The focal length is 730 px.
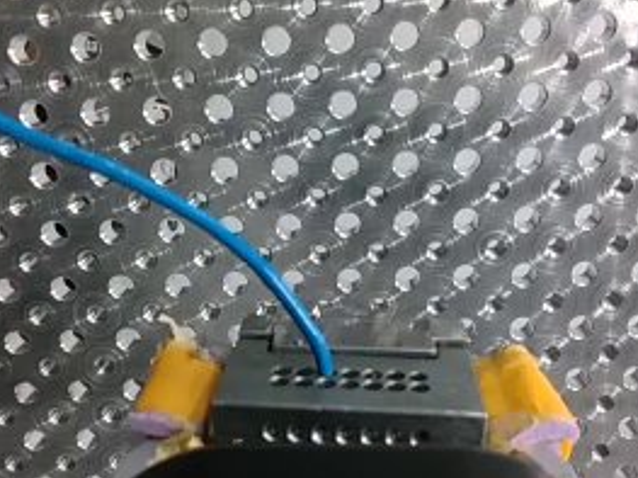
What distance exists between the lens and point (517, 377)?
126 millimetres

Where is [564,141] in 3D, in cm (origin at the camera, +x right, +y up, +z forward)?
(7.7, 3.0, 22.8)

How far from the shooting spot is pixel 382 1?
0.22 metres

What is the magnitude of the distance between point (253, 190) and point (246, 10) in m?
0.06

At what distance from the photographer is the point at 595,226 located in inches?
9.27

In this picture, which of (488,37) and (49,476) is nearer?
(488,37)

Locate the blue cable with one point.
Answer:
(122, 175)

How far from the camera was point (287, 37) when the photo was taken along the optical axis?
0.22 m

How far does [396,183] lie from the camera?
23.5cm

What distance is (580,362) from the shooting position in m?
0.25

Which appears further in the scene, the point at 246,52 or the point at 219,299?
the point at 219,299

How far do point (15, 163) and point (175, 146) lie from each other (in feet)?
0.17

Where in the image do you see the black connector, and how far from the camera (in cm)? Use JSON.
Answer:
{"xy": [348, 403], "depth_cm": 11.2}

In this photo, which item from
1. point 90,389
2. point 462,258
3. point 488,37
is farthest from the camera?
point 90,389

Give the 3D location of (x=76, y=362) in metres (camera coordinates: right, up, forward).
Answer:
(-0.085, -0.044, 0.259)

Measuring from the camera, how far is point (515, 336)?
24.8cm

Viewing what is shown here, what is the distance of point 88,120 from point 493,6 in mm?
129

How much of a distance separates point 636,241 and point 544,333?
0.140 feet

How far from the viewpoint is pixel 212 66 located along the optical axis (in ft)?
0.74
